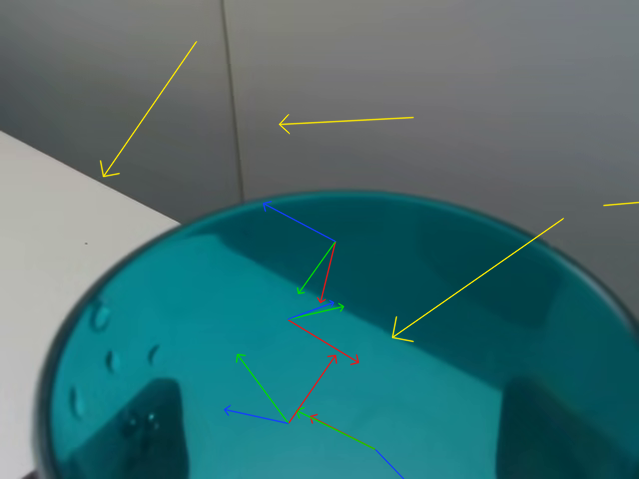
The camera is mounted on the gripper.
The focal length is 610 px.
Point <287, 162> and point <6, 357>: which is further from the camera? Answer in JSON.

{"value": "point <287, 162>"}

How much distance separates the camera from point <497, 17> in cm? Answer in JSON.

{"value_cm": 31.3}

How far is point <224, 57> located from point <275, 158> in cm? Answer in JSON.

{"value_cm": 7.9}

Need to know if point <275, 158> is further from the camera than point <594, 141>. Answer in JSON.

{"value": true}

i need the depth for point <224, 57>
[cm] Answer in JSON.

{"value_cm": 43.0}

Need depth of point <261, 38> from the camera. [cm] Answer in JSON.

{"value_cm": 40.4}

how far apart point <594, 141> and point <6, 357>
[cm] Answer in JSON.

{"value_cm": 31.5}

